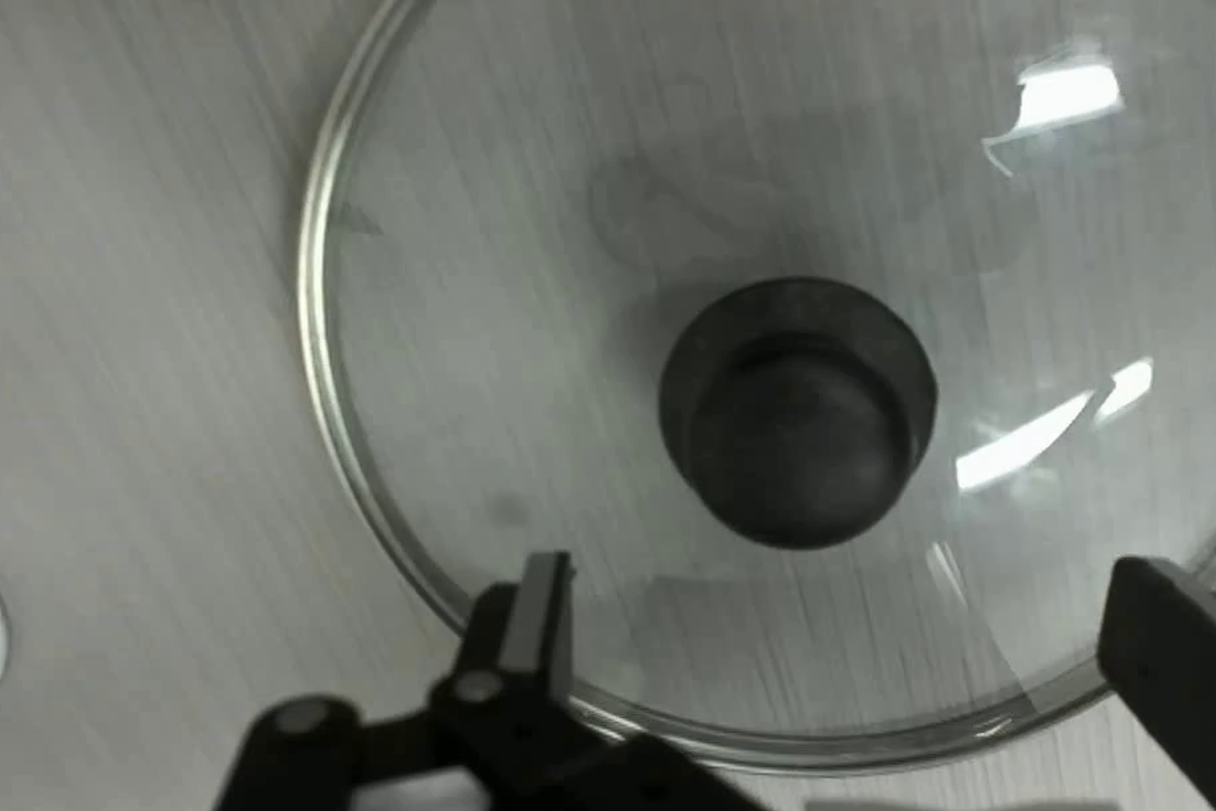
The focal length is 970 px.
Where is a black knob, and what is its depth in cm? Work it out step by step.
Pixel: (799, 389)
Edge pixels: (702, 311), (894, 504)
Size in the image = √((894 - 702)² + (504 - 311)²) = 272 px
Physical size ≈ 5.9 cm
Distance from the camera = focal length · physical size / size in the image = 970 · 5.9 / 272 = 21.0 cm
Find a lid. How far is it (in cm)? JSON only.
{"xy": [835, 300], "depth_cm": 20.7}
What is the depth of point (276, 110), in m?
0.233
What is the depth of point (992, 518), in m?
0.253
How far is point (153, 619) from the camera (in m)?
0.306
